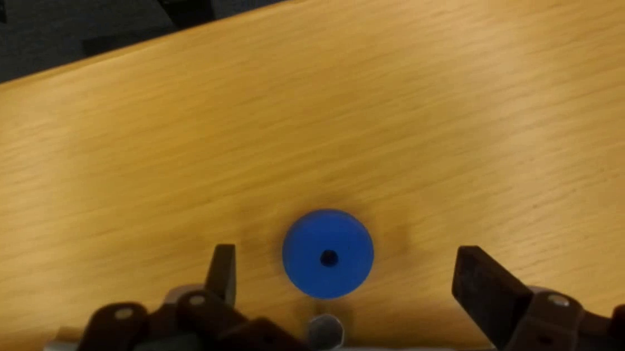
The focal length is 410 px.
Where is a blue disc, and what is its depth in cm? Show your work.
Position in the image: (309, 240)
Opposite edges: (295, 221), (359, 285)
Span in pixels = sqrt((359 - 295)**2 + (285 - 221)**2) = 91 px
Real span ~ 3.9 cm
Depth = focal length * real span / span in pixels = 410 * 3.9 / 91 = 17.6 cm
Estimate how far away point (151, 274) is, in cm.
17.8
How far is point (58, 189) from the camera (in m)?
0.169
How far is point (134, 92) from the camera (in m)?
0.162
